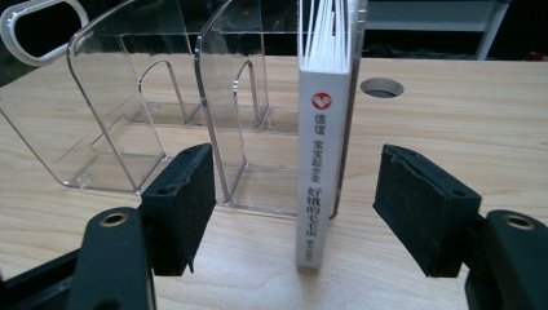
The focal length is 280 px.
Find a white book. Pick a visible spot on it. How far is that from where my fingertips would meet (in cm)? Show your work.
Where the fingertips would meet: at (295, 171), depth ≈ 11.2 cm
White book: at (313, 198), depth ≈ 13.4 cm
Forward = object depth - fingertip depth = 13.4 - 11.2 = 2.2 cm
Right of the fingertips ≈ 1.0 cm
Down from the fingertips ≈ 1.4 cm
Distance = sqrt(forward^2 + right^2 + down^2) = sqrt(2.2^2 + 1.0^2 + 1.4^2) = 2.8 cm
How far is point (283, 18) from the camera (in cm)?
25.0
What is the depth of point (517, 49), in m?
1.601
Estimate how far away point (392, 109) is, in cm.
30.0
